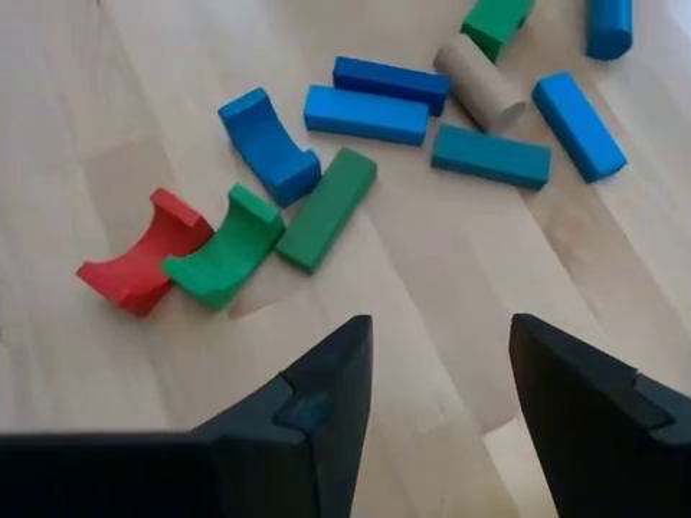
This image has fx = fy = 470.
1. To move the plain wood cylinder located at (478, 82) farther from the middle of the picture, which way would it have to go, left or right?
right
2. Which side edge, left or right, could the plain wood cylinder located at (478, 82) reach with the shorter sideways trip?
right
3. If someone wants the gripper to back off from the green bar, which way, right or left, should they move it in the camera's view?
right
